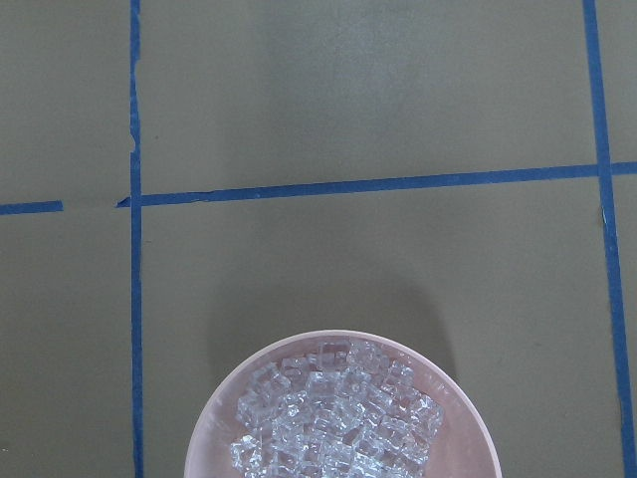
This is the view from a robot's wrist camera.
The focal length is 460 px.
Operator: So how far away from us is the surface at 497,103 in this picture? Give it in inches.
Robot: 15.5
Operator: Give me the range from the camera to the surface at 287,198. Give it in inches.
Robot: 16.0
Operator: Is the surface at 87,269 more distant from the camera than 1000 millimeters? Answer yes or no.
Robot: No
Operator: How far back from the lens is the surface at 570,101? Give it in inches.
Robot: 15.2
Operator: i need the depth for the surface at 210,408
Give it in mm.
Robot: 306
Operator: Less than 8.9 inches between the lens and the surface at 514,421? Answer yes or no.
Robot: No
